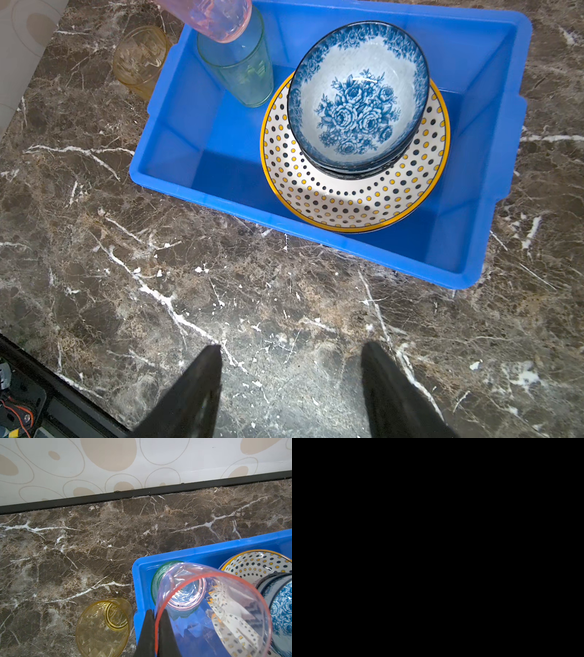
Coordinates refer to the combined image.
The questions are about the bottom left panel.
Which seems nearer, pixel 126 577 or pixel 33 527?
pixel 126 577

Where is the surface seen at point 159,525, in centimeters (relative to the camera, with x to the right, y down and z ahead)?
(3.7, -5.3, 31.4)

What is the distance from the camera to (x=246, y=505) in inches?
12.05

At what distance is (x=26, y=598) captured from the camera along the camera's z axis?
0.306 metres

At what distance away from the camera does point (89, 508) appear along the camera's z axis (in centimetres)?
33.7

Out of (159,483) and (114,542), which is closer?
(114,542)

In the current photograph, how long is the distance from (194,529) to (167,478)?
15.4 cm

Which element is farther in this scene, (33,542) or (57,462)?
(33,542)

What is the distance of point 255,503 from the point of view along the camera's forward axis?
305 mm

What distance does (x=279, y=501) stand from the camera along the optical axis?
0.301 m

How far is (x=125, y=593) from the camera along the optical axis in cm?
29.0

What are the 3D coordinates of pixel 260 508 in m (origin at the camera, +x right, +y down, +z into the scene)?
(0.304, -0.097, 0.302)

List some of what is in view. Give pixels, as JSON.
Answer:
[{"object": "pink tumbler", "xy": [219, 589]}]

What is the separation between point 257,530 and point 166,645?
0.370m

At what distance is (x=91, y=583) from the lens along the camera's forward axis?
0.986 feet

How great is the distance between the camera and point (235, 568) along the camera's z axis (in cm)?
24.2

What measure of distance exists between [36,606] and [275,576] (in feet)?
1.550

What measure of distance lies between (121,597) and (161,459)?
0.314 m
